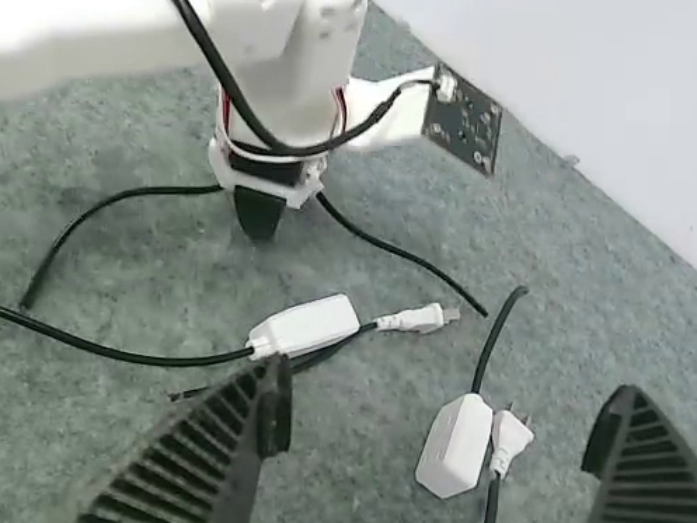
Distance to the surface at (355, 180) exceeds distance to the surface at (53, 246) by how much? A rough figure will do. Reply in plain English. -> 5 inches.
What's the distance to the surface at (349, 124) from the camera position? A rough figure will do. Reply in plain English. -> That's 10 inches.
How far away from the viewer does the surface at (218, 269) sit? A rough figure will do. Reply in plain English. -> Around 13 inches.
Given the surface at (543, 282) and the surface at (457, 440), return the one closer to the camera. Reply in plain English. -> That's the surface at (457, 440).
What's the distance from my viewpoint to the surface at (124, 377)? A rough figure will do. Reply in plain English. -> Roughly 11 inches.
